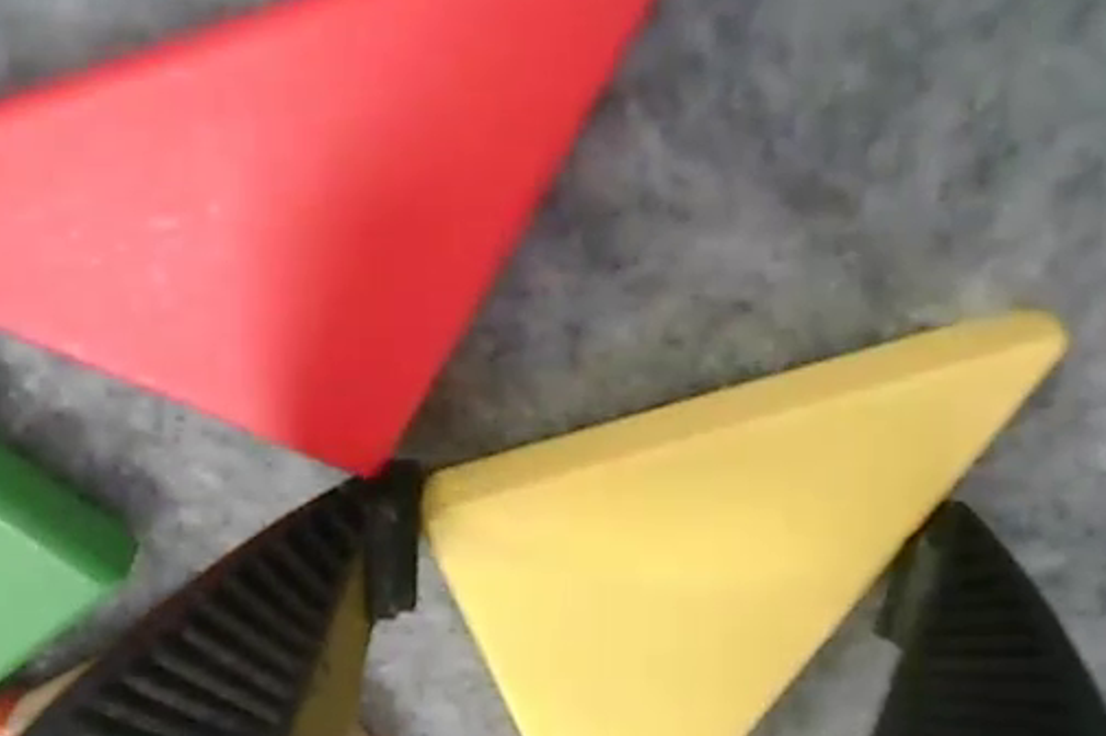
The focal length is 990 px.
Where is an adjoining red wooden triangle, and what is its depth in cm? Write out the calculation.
Location: (261, 215)
Opposite edges: (230, 19), (385, 457)
Span in the image = sqrt((385 - 230)^2 + (457 - 19)^2) = 465 px
True span: about 4.7 cm
Distance from the camera = focal length * true span / span in the image = 990 * 4.7 / 465 = 10.0 cm
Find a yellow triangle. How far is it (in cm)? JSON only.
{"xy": [651, 568], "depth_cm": 11.4}
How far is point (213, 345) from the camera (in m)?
0.102
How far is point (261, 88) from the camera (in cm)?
9.0
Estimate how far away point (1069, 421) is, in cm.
10.9
